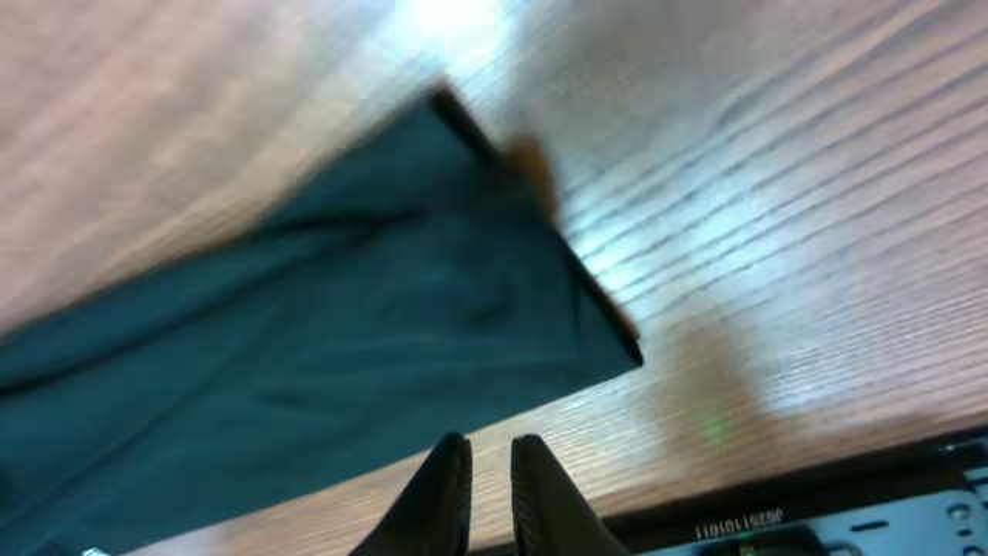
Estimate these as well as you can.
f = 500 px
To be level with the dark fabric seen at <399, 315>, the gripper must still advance 11.0 centimeters.
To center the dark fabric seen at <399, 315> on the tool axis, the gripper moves 3.8 centimeters left and 3.0 centimeters down.
